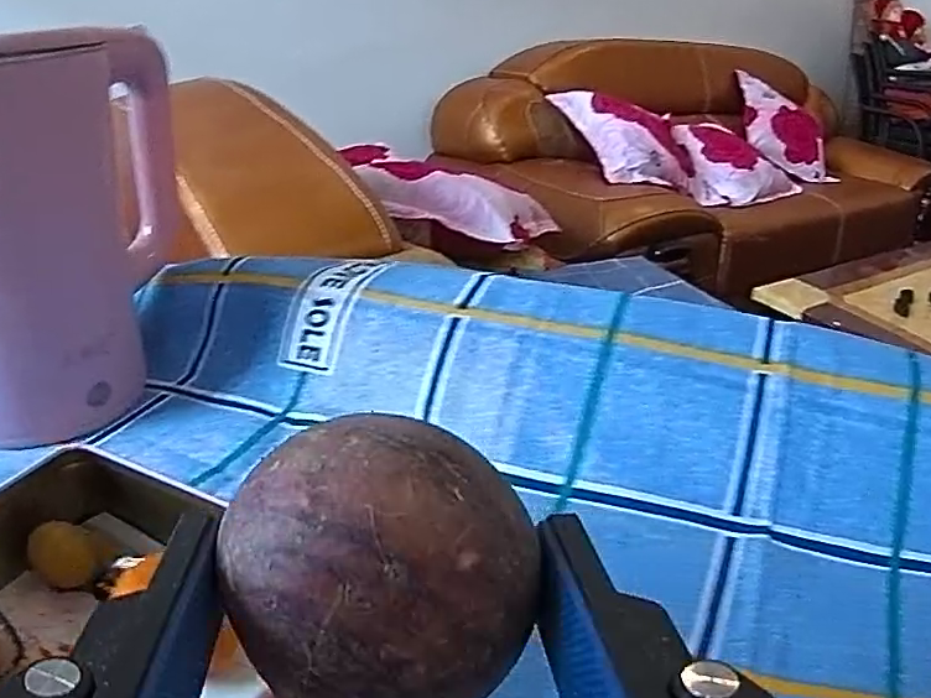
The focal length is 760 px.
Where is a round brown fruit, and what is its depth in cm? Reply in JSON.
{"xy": [375, 551], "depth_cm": 9.5}
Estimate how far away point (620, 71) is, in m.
2.457
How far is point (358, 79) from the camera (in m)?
2.345
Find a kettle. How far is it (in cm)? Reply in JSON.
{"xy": [25, 271], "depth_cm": 35.0}
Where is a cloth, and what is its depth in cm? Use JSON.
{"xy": [863, 522], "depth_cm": 27.2}
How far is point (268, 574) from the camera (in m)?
0.097
